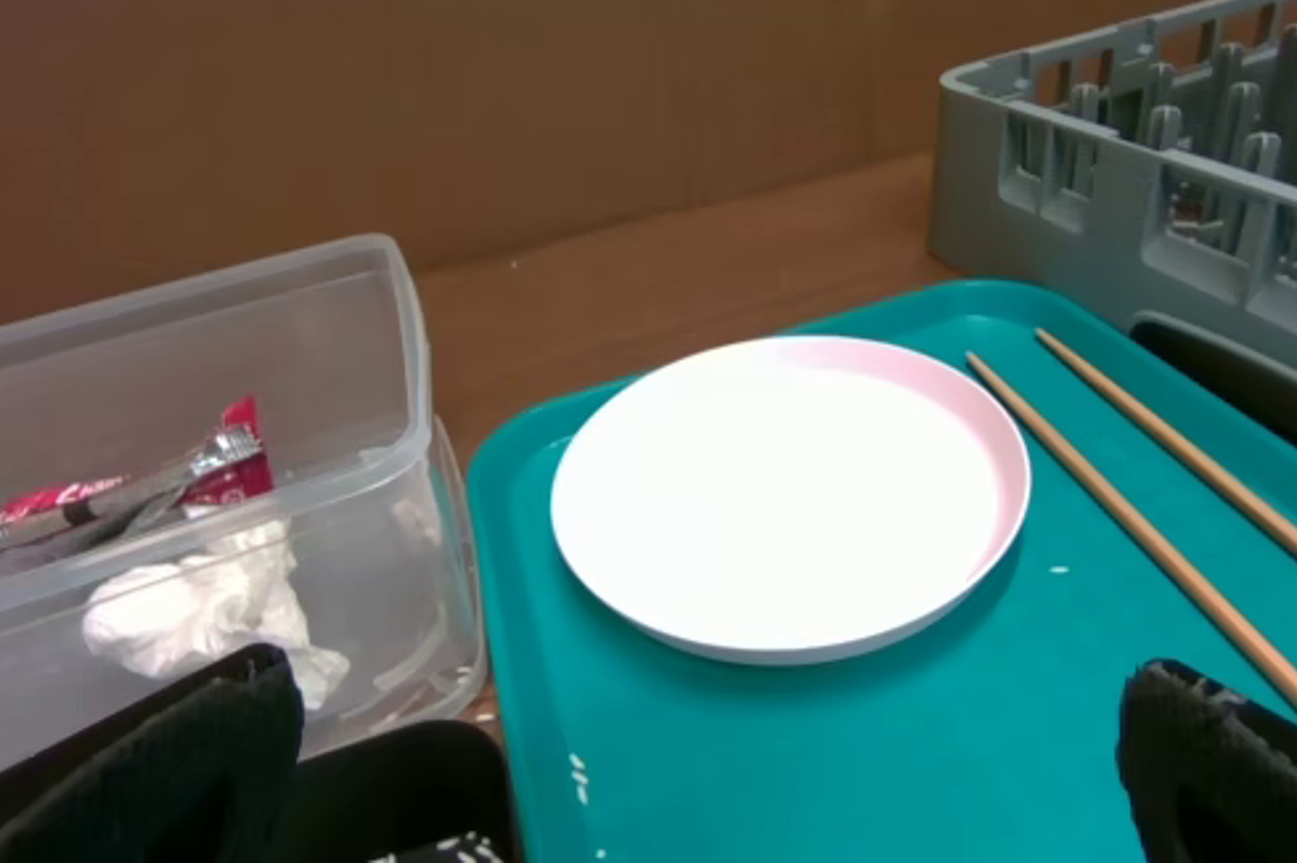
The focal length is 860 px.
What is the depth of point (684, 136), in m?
0.601
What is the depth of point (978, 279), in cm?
45.0
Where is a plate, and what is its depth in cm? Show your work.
Pixel: (792, 483)
Edges: (551, 500), (1028, 500)
Span in the image = 1028 − 551 = 477 px
Actual span ≈ 18.4 cm
Depth = focal length × actual span / span in the image = 860 × 18.4 / 477 = 33.2 cm
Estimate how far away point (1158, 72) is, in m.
0.524
